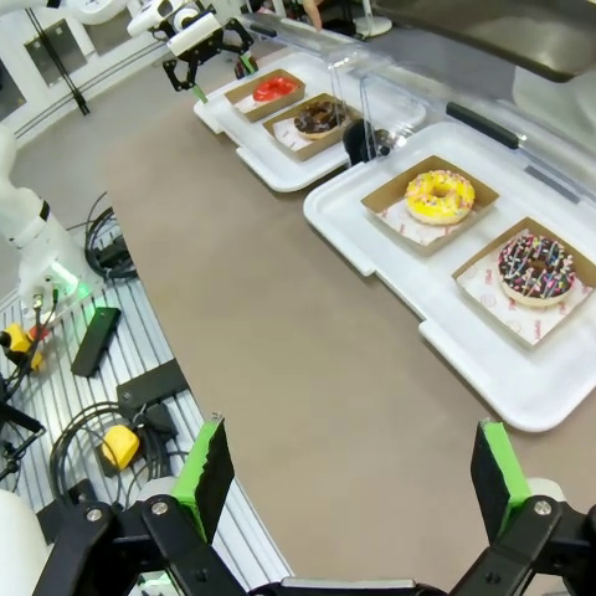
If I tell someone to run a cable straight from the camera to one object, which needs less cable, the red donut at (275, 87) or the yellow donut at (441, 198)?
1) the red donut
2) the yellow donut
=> 2) the yellow donut
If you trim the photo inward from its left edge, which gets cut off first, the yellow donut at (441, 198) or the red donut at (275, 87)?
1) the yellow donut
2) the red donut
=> 2) the red donut
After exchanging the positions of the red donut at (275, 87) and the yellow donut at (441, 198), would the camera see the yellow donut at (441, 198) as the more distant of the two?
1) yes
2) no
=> 1) yes
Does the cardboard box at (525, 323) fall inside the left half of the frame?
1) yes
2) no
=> 2) no
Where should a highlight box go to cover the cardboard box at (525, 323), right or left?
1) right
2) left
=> 1) right
